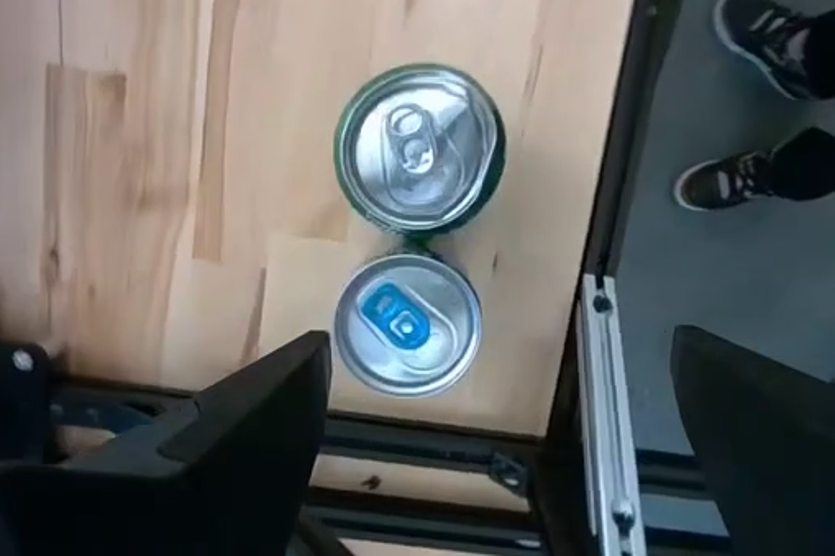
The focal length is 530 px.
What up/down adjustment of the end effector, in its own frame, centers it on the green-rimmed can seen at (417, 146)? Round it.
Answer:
The gripper's vertical error to the green-rimmed can seen at (417, 146), expressed in its own frame, is 3 centimeters up.
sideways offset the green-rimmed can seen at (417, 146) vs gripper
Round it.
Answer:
The left/right gap between the gripper fingers and the green-rimmed can seen at (417, 146) measures 2 centimeters to the left.
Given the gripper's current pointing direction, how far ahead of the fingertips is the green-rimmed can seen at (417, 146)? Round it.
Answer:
Only counting the approach direction, the green-rimmed can seen at (417, 146) is forward of the fingertip plane by 9 centimeters.
